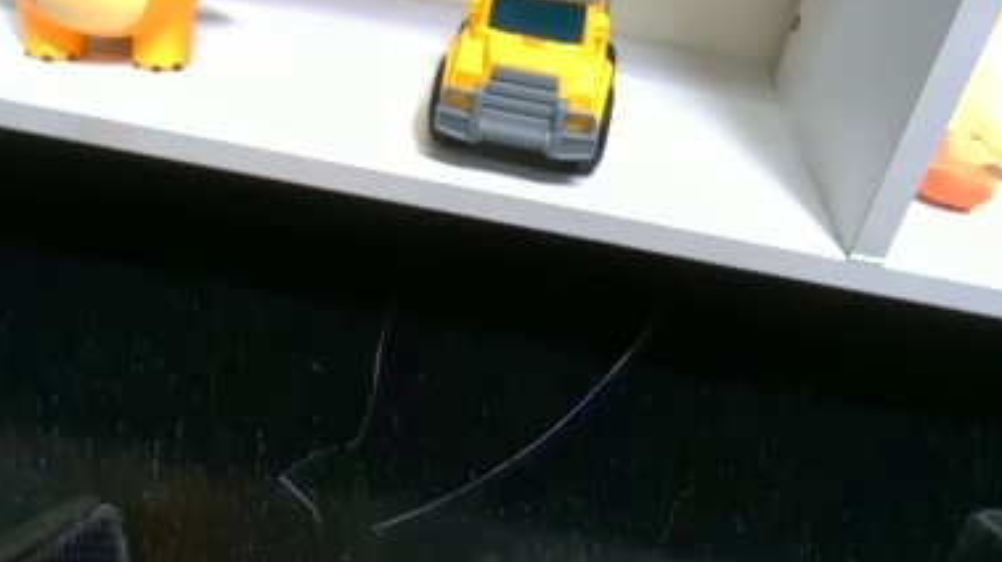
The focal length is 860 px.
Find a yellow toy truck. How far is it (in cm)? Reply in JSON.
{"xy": [523, 86], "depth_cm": 28.3}
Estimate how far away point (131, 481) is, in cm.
28.7
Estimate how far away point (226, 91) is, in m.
0.33
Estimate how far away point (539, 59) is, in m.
0.28
